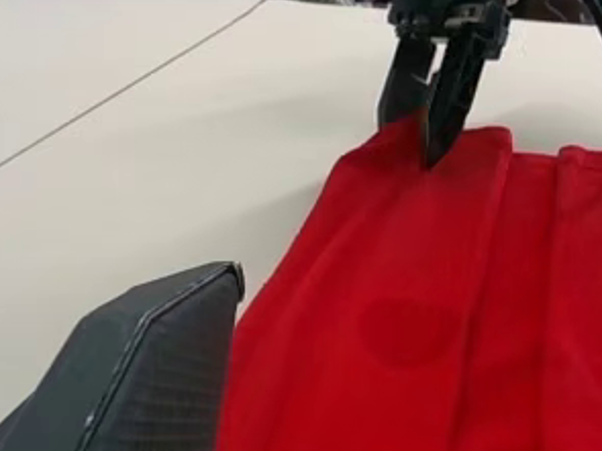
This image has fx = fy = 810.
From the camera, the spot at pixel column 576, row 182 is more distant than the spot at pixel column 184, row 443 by three hundred eleven millimetres.
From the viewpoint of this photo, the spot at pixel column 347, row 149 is four hundred sixty-three millimetres away.
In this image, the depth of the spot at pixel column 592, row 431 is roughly two hundred forty-seven millimetres.
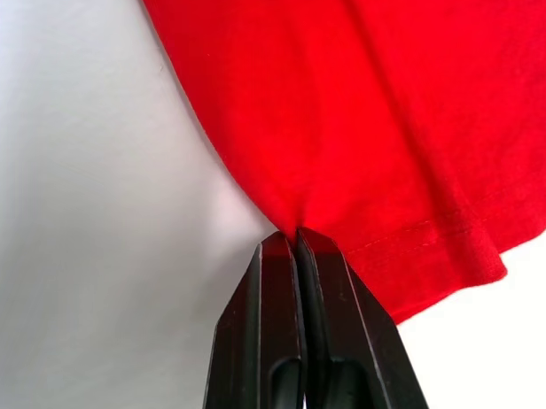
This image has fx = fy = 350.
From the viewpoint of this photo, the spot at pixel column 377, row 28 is one hundred one millimetres away.
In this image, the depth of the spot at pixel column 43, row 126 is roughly ninety millimetres.
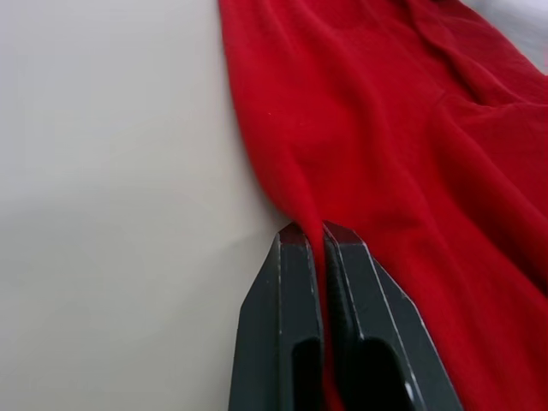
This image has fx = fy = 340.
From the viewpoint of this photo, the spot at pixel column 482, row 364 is eighty millimetres away.
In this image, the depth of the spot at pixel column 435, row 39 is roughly one hundred eighty-eight millimetres.
